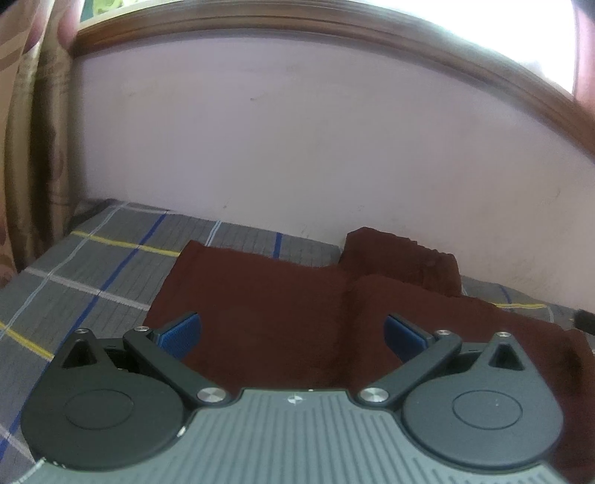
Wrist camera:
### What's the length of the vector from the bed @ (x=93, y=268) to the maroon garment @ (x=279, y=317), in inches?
Roughly 10.8 in in a straight line.

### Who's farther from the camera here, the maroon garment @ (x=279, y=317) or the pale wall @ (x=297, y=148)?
Farther: the pale wall

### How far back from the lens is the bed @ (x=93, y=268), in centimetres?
31.4 cm or so.

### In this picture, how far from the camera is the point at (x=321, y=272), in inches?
That's 13.5 in.

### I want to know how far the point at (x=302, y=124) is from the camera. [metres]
About 0.396 m.

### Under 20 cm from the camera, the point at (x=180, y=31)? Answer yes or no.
no

